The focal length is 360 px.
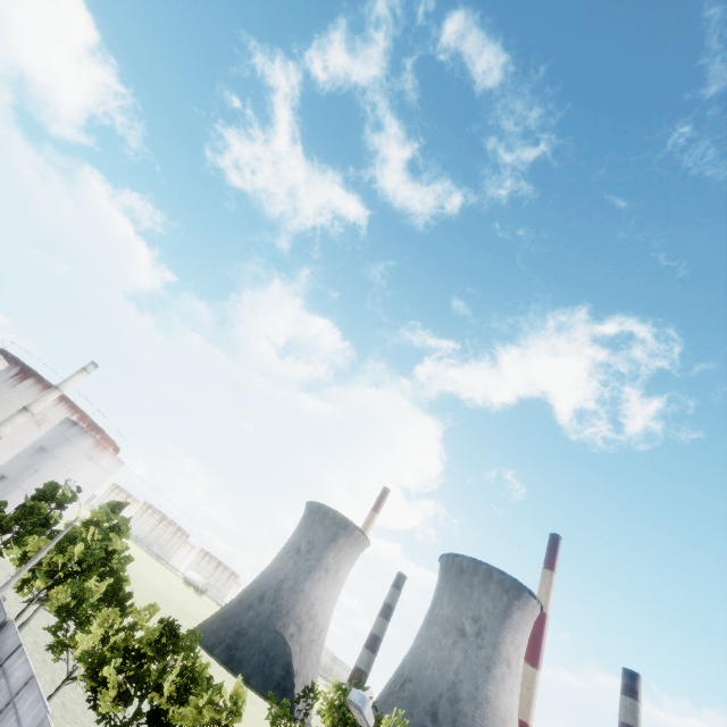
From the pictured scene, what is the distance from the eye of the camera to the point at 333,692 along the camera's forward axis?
1457cm

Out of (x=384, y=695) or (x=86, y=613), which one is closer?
(x=86, y=613)

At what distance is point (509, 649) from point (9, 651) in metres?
85.5

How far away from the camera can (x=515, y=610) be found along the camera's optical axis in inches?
3078

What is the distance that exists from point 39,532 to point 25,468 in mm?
38499

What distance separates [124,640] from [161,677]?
10.2 ft

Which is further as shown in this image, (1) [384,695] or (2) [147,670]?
(1) [384,695]

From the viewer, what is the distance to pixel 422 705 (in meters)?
66.6

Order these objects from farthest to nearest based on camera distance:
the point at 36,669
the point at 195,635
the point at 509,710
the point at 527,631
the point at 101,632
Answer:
the point at 527,631, the point at 509,710, the point at 36,669, the point at 195,635, the point at 101,632

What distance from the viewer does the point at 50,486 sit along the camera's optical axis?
3512 cm

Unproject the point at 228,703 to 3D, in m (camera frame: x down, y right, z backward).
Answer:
(15.81, -6.25, -16.89)

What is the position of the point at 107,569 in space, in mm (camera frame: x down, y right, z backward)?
(17751, -22055, -31297)

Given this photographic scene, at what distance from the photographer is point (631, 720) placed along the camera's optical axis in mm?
63844

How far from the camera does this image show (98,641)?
20.8m

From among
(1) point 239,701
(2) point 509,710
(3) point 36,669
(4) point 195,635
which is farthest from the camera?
(2) point 509,710

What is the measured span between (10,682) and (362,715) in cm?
1996

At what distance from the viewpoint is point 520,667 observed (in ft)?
247

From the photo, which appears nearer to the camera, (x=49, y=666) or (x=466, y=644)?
(x=49, y=666)

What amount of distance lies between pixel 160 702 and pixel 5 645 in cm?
865

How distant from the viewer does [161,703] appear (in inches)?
727

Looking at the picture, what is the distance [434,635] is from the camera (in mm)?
77125

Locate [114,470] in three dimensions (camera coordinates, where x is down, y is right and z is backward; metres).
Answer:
(19.56, -45.44, -66.25)

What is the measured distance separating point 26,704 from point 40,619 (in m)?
29.1
